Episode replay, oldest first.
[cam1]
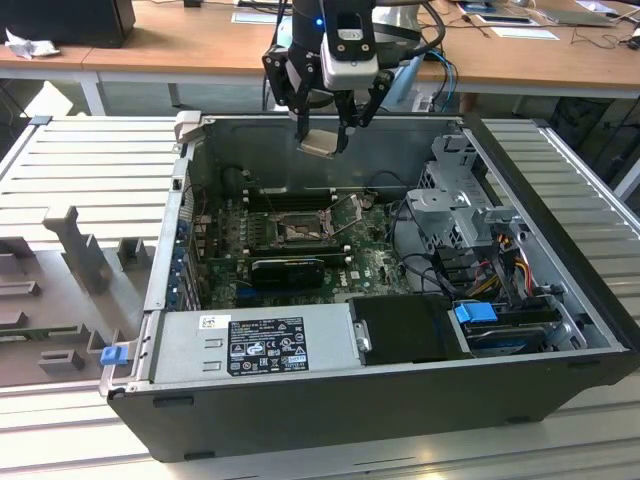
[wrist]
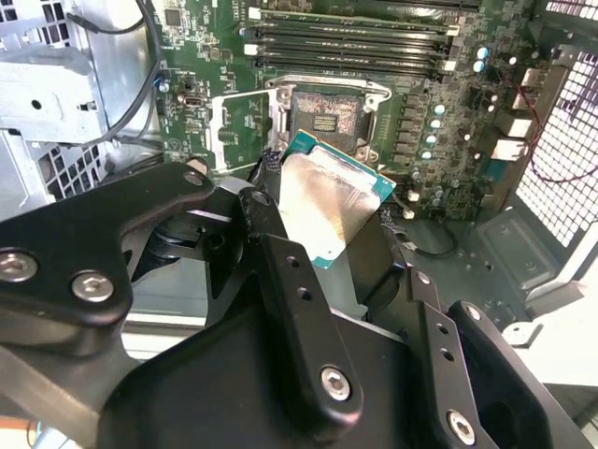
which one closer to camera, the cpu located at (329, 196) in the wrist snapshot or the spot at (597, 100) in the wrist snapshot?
the cpu located at (329, 196) in the wrist snapshot
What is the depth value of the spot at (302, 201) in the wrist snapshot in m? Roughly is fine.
0.15 metres
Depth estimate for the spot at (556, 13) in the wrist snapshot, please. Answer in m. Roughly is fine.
0.24 metres
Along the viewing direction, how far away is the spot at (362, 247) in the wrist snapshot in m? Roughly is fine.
0.15 metres
